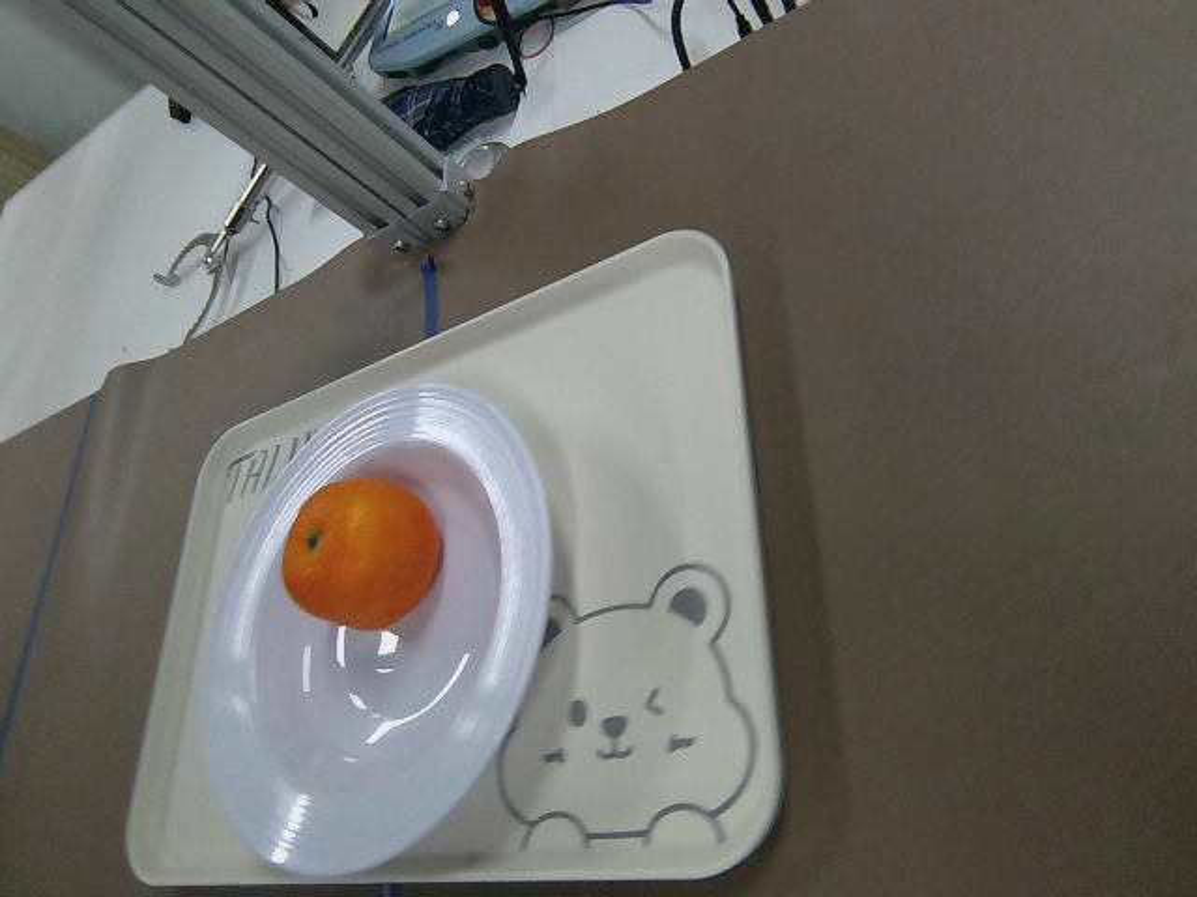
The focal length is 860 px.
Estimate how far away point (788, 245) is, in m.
0.376
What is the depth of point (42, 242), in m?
1.317
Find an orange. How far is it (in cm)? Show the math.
Location: (363, 541)
Edges: (292, 529), (434, 576)
Span in the image = sqrt((434 - 292)**2 + (576 - 529)**2) = 150 px
True span ~ 7.0 cm
Depth = focal length * true span / span in the image = 860 * 7.0 / 150 = 40.1 cm
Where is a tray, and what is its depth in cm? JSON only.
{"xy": [638, 765], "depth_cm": 32.8}
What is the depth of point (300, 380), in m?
0.560
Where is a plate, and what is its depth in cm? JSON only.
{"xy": [346, 737], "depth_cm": 42.4}
